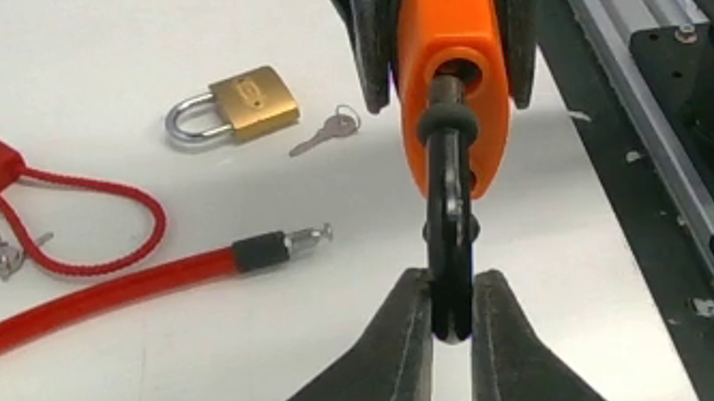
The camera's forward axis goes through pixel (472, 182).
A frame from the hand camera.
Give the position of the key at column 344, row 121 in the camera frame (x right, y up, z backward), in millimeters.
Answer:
(-74, 35, -491)
